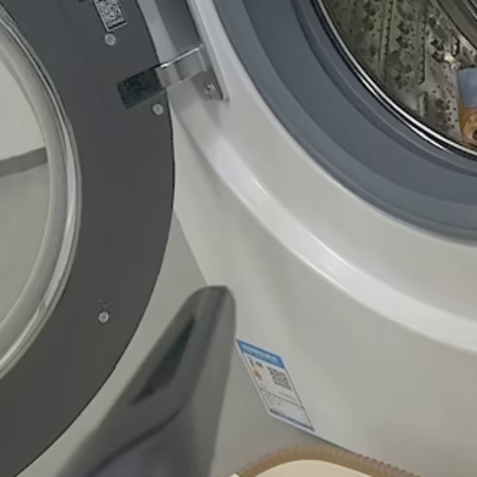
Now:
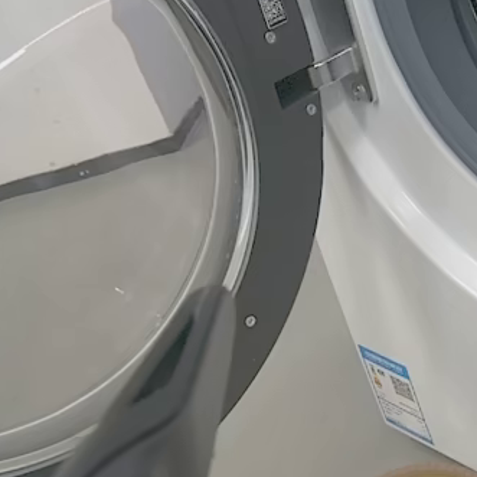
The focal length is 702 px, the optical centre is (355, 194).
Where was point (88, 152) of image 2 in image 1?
out of view
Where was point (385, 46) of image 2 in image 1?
[229, 47]
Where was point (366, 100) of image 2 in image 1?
[218, 98]
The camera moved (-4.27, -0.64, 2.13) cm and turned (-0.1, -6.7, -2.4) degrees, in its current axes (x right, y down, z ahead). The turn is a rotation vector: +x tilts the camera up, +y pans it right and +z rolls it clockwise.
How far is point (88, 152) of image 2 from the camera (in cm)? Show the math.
Same point in image 1: out of view, so can't triangulate
Estimated depth ≈ 38.0 cm
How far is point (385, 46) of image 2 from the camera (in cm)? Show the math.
Same point in image 1: (229, 47)
Lens distortion: small
Corrected for the turn = (229, 47) rotated by (0.1, 6.7, 2.4) degrees = (318, 44)
Parallax in x = 318 − 385 = -67 px
Pixels from centre = 318 − 355 = -37 px
Depth = (focal length × move right − pixels from centre × move ahead) / parallax = (702 × (-4.27) − (-37) × 2.13) / (-67) = (-2997.54 − (-78.81)) / (-67) = -2918.73 / (-67) = 43.6 cm
